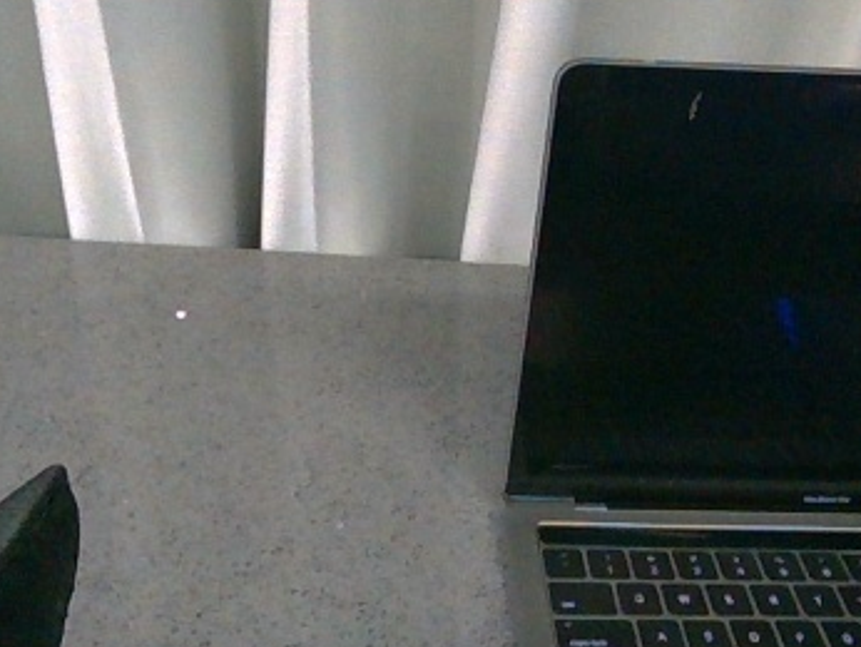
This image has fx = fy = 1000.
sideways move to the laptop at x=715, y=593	0.126 m to the right
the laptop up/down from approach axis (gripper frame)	0.242 m down
